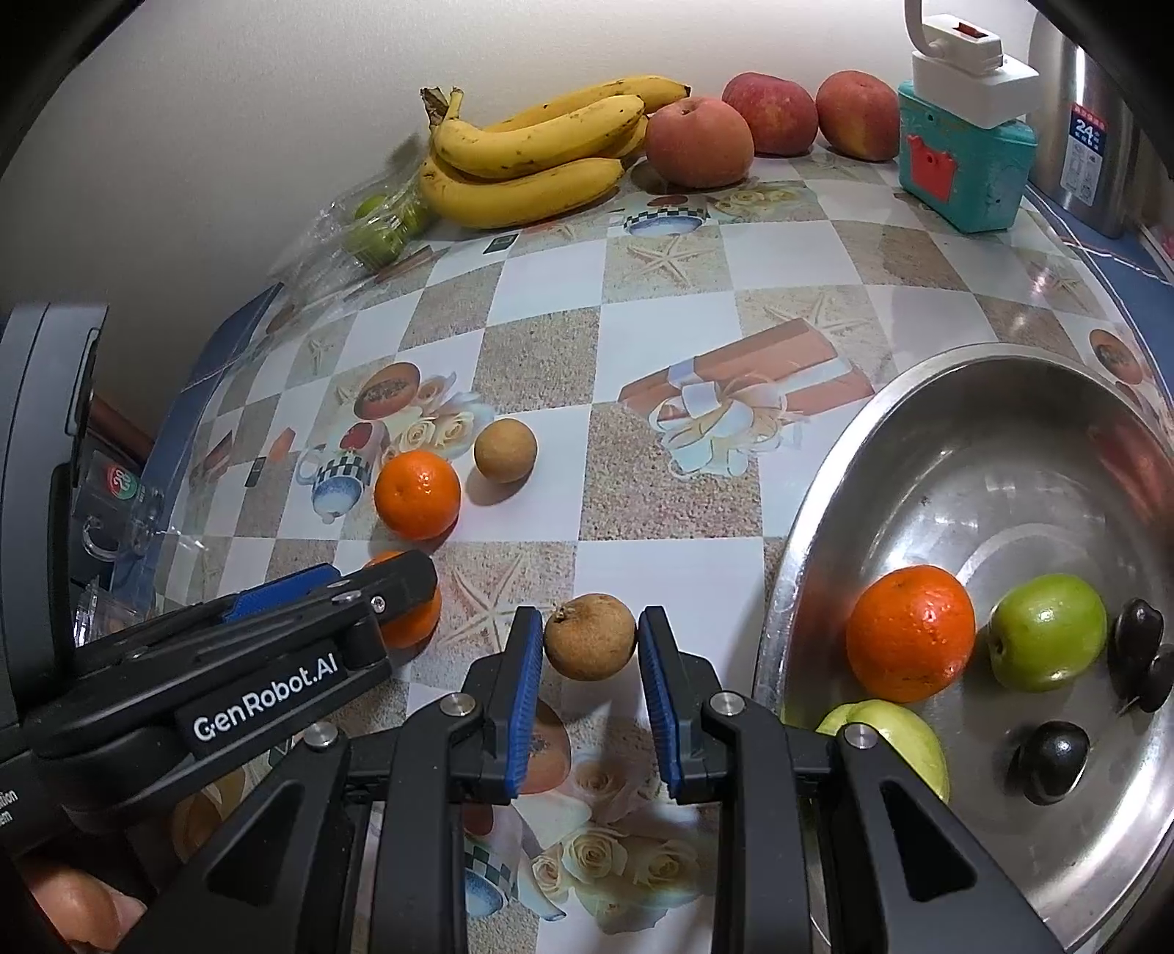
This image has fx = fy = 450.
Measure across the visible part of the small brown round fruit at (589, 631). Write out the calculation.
True size ≈ 2.5 cm
Opposite edges: (589, 593), (589, 681)
Apparent size = 681 - 593 = 88 px
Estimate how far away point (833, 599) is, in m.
0.113
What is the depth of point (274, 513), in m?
0.239
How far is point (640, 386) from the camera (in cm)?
18.4
